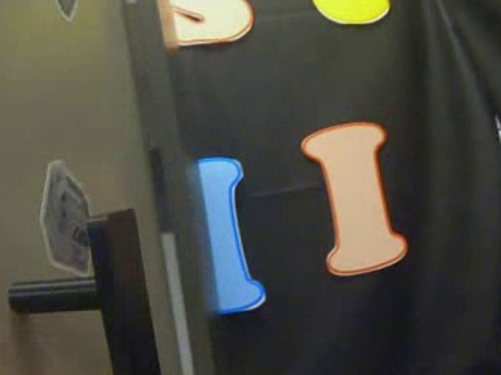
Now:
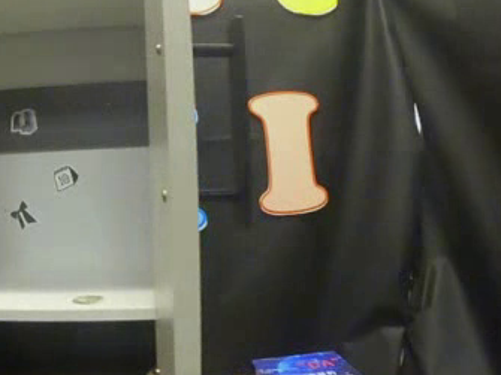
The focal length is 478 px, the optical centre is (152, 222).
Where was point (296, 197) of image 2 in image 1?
[369, 251]
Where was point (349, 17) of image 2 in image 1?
[405, 21]
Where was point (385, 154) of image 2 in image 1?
[468, 184]
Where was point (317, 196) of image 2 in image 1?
[394, 246]
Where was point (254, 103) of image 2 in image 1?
[309, 143]
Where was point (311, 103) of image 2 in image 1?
[376, 134]
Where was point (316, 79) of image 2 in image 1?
[378, 103]
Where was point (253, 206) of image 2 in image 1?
[319, 269]
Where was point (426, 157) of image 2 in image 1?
out of view
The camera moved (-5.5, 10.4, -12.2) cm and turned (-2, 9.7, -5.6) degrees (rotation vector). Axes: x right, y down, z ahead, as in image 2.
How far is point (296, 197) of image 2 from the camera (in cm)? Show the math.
In image 1: (369, 251)
Lens distortion: too large to triangulate
Estimated depth ≈ 86.8 cm
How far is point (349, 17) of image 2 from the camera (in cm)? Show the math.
In image 1: (405, 21)
Lens distortion: too large to triangulate
Estimated depth ≈ 85.3 cm
